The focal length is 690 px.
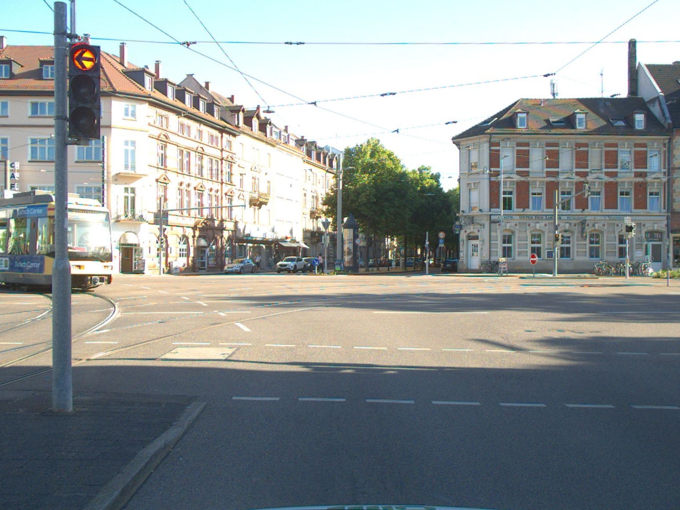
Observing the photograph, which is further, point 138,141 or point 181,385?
point 138,141

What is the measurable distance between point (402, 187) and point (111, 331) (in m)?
58.7

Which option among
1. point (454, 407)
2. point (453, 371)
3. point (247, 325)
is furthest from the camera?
point (247, 325)

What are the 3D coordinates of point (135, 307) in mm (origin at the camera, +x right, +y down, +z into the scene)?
(-5416, 1309, 18226)

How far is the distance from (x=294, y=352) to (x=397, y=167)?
6096 cm

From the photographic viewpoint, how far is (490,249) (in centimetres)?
5770

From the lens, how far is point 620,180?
57791mm

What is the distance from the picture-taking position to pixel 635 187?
190 feet

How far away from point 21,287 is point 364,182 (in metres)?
43.5

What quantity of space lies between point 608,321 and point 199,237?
57.1 metres

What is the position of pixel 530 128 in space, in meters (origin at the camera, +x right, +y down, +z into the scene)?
(16.16, -10.26, 57.99)

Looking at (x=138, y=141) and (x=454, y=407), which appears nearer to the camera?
(x=454, y=407)

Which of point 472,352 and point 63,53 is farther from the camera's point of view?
point 472,352

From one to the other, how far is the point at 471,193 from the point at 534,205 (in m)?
5.44

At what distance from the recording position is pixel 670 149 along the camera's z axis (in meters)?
57.9

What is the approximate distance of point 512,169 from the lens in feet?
190

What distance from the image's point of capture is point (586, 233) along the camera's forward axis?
56670mm

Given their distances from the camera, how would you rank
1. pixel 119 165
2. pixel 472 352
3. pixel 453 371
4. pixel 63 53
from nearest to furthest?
1. pixel 63 53
2. pixel 453 371
3. pixel 472 352
4. pixel 119 165

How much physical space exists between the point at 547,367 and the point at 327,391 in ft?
11.5

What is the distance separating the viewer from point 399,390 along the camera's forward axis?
7564mm

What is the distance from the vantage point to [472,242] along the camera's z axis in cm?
5934

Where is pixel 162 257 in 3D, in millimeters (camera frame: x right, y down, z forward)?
(-14946, 197, 57897)

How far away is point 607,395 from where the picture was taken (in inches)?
295
